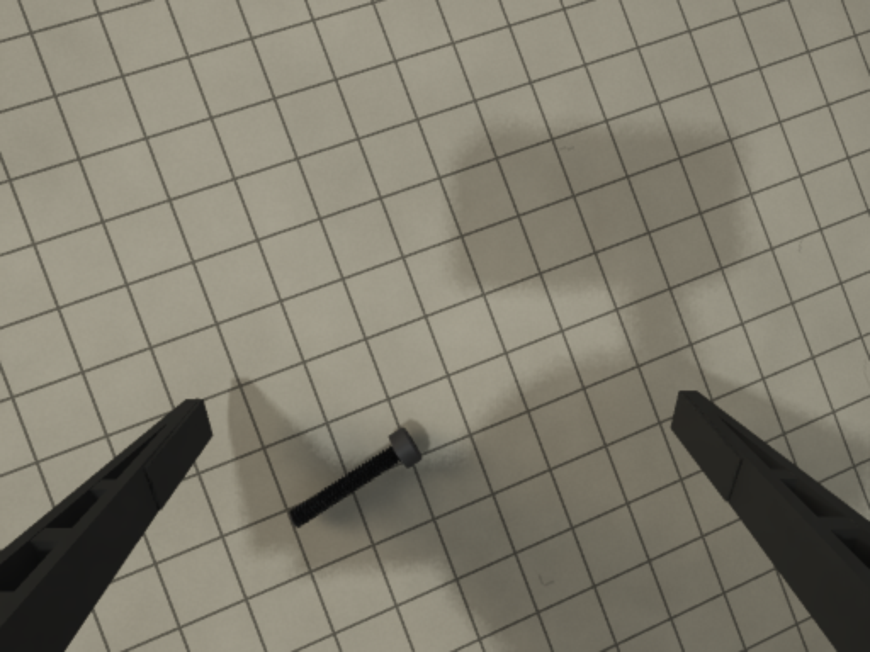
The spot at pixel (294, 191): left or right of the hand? Left.
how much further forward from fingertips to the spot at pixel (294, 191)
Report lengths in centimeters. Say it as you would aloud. Four centimetres.
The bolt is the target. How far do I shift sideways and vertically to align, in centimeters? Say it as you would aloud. Left: two centimetres and down: two centimetres.
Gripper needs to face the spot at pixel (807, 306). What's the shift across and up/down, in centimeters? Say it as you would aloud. Right: eleven centimetres and up: one centimetre.
